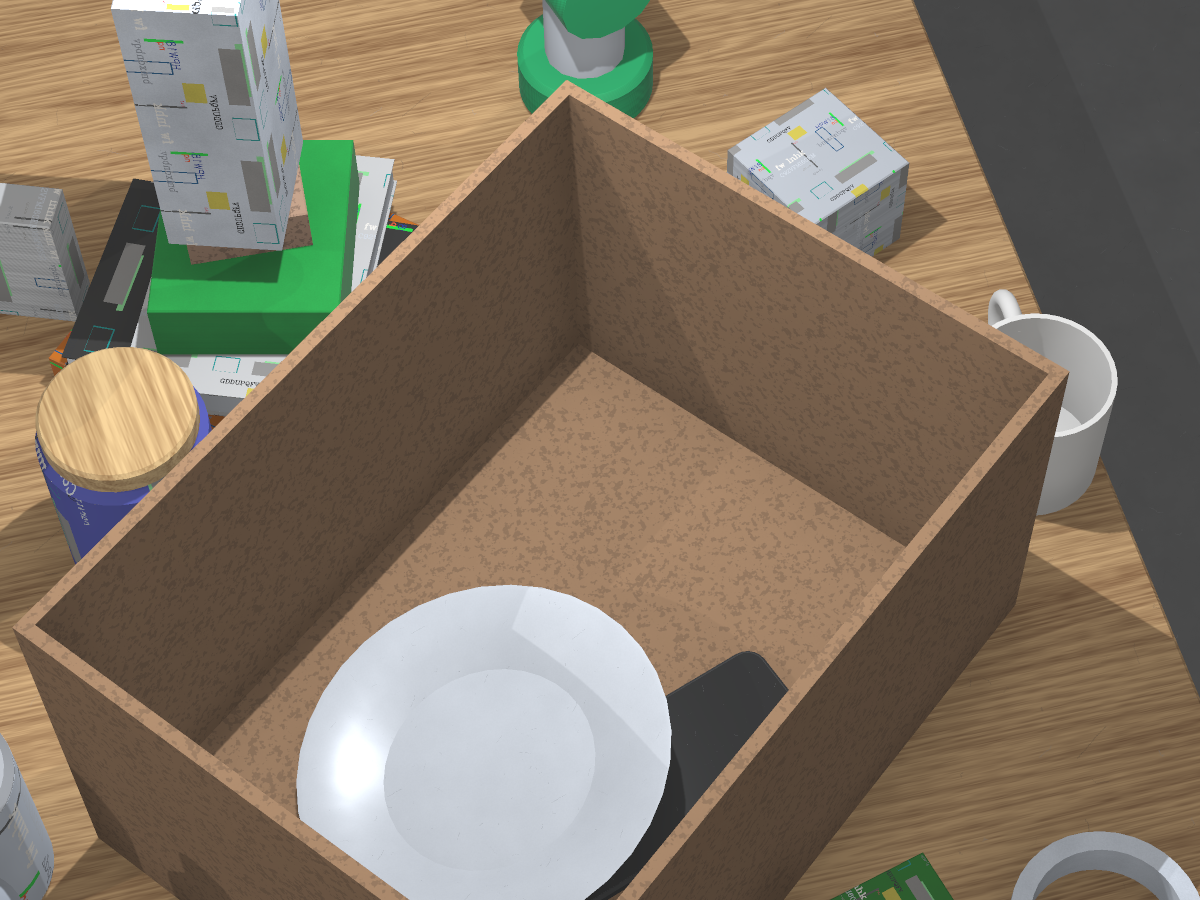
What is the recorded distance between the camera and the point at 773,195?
4.912 ft

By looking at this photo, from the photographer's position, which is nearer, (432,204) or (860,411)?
(860,411)

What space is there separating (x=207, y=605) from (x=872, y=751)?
339 millimetres

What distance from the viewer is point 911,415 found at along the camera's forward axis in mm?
1347

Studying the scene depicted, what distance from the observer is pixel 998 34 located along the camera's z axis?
9.314 ft

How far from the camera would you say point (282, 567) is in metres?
1.36

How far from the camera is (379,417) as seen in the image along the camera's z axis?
4.454 feet

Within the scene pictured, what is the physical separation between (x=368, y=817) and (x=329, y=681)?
3.40 inches

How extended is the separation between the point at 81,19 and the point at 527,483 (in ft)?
1.49

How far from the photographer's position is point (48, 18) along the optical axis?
1671 mm

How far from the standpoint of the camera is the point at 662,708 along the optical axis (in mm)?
1336

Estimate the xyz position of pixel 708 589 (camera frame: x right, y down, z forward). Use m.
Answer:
(0.059, 0.075, 1.433)

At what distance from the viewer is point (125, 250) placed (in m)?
1.52

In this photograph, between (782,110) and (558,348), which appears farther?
(782,110)

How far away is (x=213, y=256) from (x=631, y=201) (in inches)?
9.23

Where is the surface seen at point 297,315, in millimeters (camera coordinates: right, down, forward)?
(-162, -72, 1423)

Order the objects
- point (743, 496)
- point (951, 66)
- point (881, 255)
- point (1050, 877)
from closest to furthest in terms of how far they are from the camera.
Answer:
point (1050, 877)
point (743, 496)
point (881, 255)
point (951, 66)
